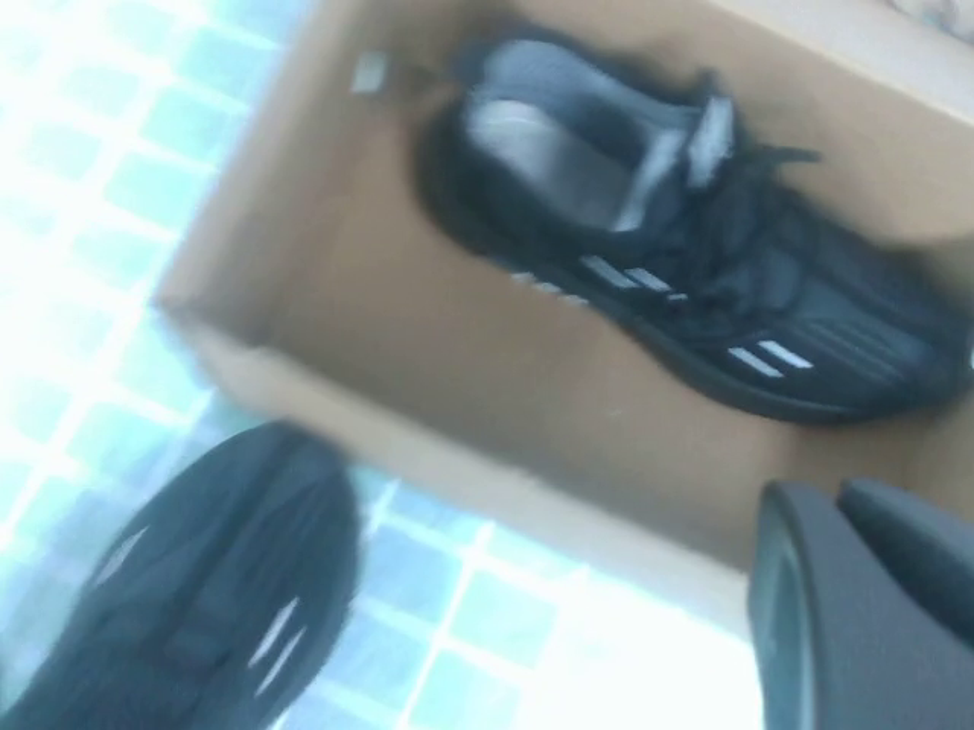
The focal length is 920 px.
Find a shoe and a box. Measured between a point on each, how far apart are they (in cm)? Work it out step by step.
Shoe: at (837, 320), depth ≈ 40.6 cm
Box: at (323, 300), depth ≈ 44.8 cm
Gap in the image plane ≈ 23.3 cm
Depth gap = 44.8 − 40.6 = 4.2 cm
Total distance = √(gap in the image plane² + depth gap²) = √(23.3² + 4.2²) = 23.7 cm
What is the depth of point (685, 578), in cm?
36.6
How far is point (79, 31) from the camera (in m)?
0.49
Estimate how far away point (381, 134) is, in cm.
46.9
